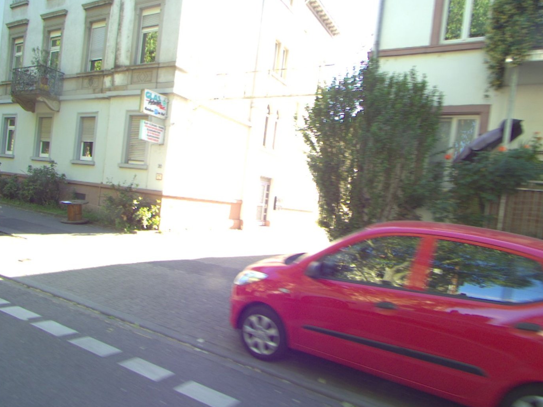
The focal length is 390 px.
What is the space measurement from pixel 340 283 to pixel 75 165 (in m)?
14.7

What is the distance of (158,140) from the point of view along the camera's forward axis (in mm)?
12748

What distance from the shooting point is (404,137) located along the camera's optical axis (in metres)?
7.85

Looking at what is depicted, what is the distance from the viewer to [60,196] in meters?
15.7

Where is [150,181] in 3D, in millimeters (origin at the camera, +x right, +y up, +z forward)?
(-4144, 717, 13178)

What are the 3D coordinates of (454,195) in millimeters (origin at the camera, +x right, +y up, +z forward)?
(3996, 153, 8902)

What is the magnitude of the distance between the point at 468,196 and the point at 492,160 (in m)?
0.73

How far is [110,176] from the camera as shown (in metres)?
14.2

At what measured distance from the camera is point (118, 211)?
1227cm

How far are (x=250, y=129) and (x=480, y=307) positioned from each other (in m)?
14.9

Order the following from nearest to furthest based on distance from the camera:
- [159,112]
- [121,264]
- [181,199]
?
[121,264], [159,112], [181,199]

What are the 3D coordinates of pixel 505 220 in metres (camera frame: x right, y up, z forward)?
(4.16, -0.30, 7.28)

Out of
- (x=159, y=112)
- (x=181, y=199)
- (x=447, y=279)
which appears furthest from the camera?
(x=181, y=199)

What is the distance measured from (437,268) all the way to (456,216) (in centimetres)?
444

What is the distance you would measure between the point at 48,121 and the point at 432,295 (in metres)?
17.9

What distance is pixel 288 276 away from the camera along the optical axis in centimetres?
392

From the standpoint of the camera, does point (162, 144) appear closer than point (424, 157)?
No

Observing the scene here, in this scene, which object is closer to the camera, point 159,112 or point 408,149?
point 408,149

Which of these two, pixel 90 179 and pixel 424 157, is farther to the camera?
pixel 90 179

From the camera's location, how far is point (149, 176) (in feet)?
43.5

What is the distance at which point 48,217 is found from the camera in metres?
13.5

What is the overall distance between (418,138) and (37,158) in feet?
51.4

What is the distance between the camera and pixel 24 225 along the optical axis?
11.1 metres
